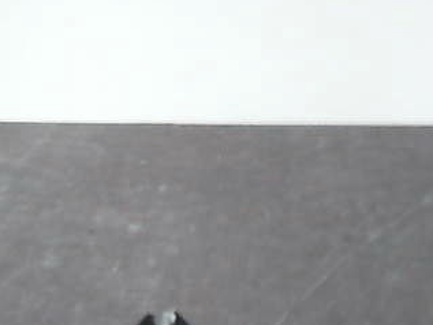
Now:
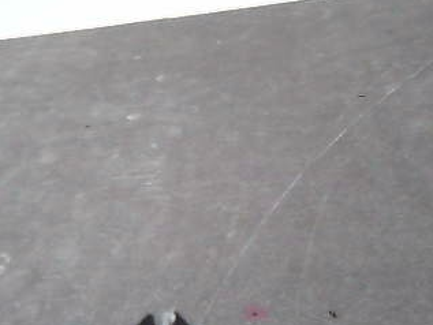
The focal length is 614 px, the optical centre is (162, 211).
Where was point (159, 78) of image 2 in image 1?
[161, 188]
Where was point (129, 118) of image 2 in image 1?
[130, 228]
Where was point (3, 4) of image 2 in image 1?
[21, 90]
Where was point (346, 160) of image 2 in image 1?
[328, 306]
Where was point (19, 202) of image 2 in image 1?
[21, 307]
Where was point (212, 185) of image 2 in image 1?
[203, 314]
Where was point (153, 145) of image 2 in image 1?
[151, 262]
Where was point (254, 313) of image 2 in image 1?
out of view
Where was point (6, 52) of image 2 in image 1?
[18, 137]
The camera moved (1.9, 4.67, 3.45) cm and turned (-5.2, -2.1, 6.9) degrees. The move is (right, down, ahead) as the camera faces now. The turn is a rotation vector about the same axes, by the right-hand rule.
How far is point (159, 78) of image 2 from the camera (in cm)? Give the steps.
Same point in image 1: (161, 188)
Lens distortion: small
With the camera's turn undone = (161, 188) rotated by (5.2, 2.1, -6.9) degrees = (177, 131)
Shift in y = 131 - 78 = 53 px
Pixels from centre = 131 - 211 = -80 px
Depth = (focal length · move down - pixels from centre · move ahead) / shift = (614 · 4.67 - (-80) · 3.45) / 53 = (2867.38 - (-276)) / 53 = 3143.38 / 53 = 59.3 cm
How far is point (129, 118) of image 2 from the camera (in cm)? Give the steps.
Same point in image 1: (130, 228)
Lens distortion: small
With the camera's turn undone = (130, 228) rotated by (5.2, 2.1, -6.9) degrees = (151, 175)
Shift in y = 175 - 118 = 57 px
Pixels from centre = 175 - 211 = -36 px
Depth = (focal length · move down - pixels from centre · move ahead) / shift = (614 · 4.67 - (-36) · 3.45) / 57 = (2867.38 - (-124.2)) / 57 = 2991.58 / 57 = 52.5 cm
